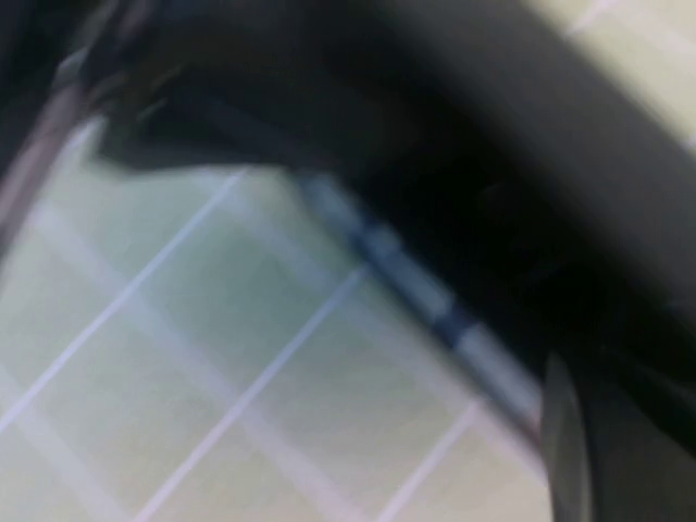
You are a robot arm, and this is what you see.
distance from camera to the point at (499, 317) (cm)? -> about 17 centimeters
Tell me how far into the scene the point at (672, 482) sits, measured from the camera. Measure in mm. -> about 72 millimeters
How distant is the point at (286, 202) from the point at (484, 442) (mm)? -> about 90 millimeters
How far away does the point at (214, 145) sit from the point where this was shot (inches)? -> about 5 inches
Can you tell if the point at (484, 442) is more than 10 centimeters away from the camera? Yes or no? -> yes
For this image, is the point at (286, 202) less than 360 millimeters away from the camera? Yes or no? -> yes
